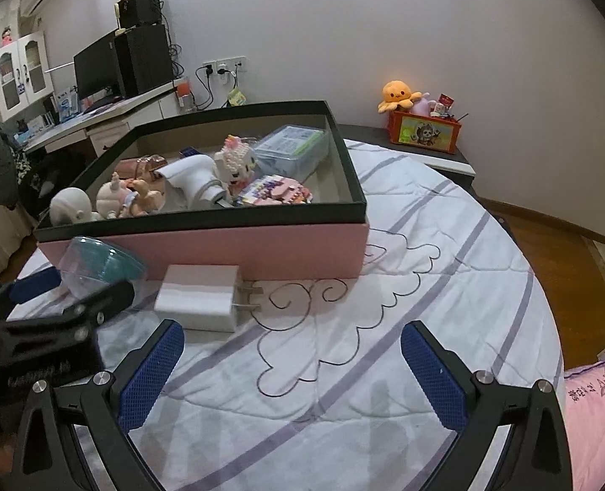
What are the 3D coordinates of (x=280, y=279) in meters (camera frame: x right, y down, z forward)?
(-0.015, 0.022, 0.170)

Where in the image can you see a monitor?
(97, 70)

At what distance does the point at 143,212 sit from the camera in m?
0.203

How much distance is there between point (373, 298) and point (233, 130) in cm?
27.6

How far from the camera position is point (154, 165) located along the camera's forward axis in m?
0.224

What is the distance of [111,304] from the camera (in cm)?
11.2

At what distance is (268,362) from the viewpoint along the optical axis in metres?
0.131

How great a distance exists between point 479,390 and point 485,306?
0.378 ft

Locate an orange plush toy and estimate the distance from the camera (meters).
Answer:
[399, 93], 0.935 meters

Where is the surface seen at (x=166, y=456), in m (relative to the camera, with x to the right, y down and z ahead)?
(-0.069, 0.109, 0.087)

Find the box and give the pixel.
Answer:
(254, 246)

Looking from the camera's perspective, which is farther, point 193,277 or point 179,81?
point 179,81

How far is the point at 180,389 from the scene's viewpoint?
0.117 meters

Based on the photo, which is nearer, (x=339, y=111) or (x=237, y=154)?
(x=237, y=154)

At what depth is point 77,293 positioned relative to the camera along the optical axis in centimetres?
13.1

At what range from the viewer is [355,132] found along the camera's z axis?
1.146 meters

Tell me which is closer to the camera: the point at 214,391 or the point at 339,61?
the point at 214,391

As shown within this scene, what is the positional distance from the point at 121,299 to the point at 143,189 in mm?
110

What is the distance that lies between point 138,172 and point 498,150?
1.649m

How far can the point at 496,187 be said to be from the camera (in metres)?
1.269
